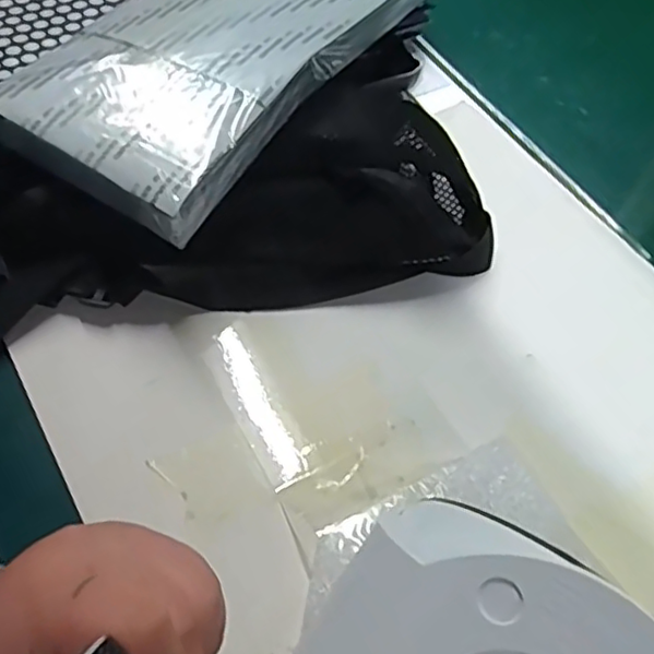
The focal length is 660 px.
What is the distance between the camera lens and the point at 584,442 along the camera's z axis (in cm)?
34.5

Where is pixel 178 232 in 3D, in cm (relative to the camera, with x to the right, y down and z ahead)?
(-7.5, -4.8, 32.6)

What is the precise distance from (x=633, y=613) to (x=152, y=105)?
29.8 centimetres

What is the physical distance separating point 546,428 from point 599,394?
0.04 meters

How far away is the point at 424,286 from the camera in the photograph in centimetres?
38.9

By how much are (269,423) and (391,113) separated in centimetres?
20.1

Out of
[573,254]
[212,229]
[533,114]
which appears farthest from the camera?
[533,114]

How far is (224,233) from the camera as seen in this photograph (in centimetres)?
36.0

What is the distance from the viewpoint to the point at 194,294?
36.4 centimetres

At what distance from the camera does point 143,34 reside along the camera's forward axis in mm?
368

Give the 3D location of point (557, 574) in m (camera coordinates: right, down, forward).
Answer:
(0.056, 0.060, 0.171)

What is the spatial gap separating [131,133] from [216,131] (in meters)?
0.04

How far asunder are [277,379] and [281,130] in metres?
0.14

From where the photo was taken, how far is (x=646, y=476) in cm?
33.9

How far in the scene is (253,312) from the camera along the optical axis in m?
0.37

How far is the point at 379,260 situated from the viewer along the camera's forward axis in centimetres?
37.2

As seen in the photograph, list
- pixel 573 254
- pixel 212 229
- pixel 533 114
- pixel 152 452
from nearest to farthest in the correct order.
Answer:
pixel 152 452 → pixel 212 229 → pixel 573 254 → pixel 533 114

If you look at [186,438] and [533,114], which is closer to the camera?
[186,438]

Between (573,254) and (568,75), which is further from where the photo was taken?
(568,75)

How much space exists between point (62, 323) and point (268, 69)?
17.8 cm

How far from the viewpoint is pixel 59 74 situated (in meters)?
0.34

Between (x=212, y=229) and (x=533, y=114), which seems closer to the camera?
(x=212, y=229)

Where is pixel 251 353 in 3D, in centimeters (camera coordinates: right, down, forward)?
(-4.1, 1.4, 35.7)
